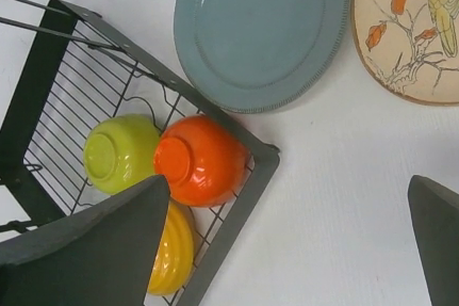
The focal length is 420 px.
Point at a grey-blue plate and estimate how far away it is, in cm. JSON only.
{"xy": [262, 11], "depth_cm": 45.9}
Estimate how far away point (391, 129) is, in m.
0.418
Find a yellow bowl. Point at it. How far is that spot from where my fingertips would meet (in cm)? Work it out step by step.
Where the fingertips would meet: at (284, 185), depth ≈ 14.9 cm
Yellow bowl: at (120, 146), depth ≈ 49.7 cm
Ahead = object depth - fingertip depth = 49.7 - 14.9 = 34.8 cm
Right of the fingertips ≈ -20.0 cm
Down from the fingertips ≈ -0.6 cm
Total distance = √(ahead² + right² + down²) = √(34.8² + (-20.0)² + (-0.6)²) = 40.1 cm
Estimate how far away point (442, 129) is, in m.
0.395
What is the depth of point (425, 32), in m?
0.397
